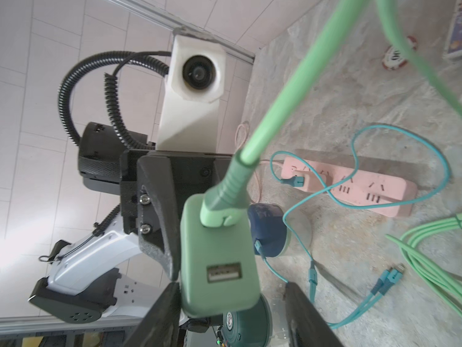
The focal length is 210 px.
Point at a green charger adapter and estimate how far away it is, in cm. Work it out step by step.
Position in the image: (219, 269)
Edge pixels: (181, 256), (254, 253)
Span in the image = sqrt((254 - 181)**2 + (256 - 253)**2) = 73 px
Real span ~ 3.0 cm
Distance from the camera = focal length * real span / span in the image = 210 * 3.0 / 73 = 8.6 cm
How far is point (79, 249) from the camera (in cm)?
33.1
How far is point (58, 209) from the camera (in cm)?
69.3
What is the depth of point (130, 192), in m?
0.177
